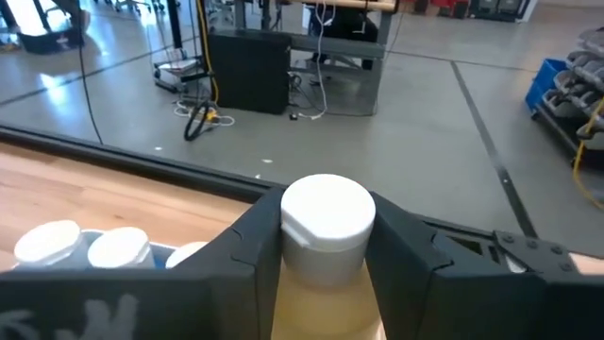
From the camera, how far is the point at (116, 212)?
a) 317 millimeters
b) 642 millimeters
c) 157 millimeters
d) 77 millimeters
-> a
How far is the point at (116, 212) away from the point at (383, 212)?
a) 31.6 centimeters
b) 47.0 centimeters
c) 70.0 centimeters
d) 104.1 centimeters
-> a
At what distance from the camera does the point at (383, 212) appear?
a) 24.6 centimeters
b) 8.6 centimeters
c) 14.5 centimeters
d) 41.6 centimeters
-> b
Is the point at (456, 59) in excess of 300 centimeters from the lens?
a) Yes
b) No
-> a
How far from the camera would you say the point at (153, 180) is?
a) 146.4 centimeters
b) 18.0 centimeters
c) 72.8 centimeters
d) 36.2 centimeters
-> d
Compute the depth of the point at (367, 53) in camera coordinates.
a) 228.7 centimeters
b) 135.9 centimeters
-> a
